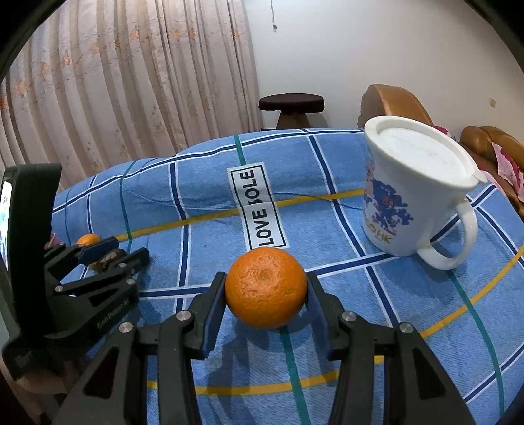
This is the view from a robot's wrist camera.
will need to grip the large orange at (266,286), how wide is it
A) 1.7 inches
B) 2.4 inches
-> A
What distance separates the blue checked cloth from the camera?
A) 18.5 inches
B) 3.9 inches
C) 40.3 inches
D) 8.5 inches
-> B
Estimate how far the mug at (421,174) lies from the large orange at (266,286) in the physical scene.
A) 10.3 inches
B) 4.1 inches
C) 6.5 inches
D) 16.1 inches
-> B
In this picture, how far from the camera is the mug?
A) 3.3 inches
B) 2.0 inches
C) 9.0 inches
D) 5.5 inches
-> A
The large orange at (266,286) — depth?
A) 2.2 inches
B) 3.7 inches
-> B
